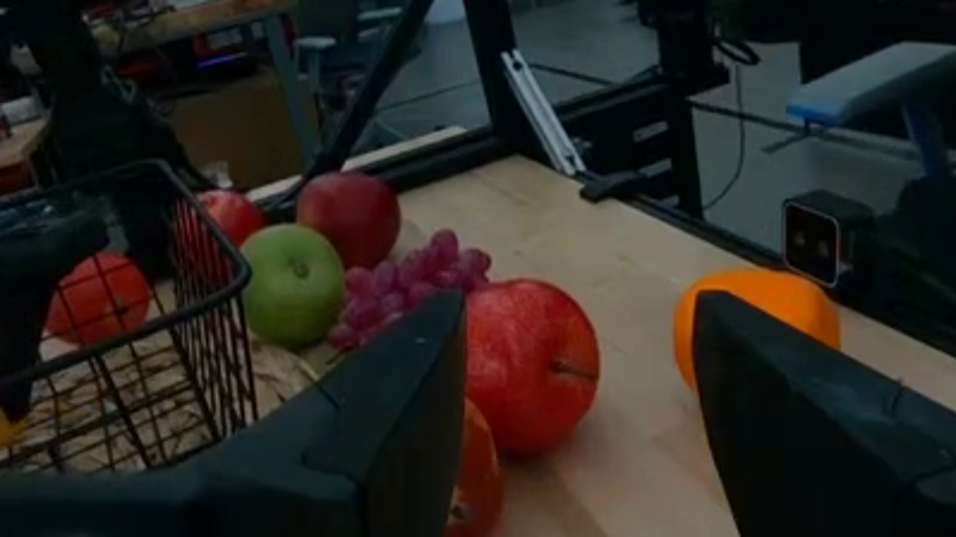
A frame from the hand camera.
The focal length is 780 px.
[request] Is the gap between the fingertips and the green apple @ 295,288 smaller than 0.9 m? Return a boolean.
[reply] true
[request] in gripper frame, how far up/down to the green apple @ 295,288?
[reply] 17.3 cm down
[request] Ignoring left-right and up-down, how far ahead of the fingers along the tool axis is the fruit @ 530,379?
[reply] 20.8 cm
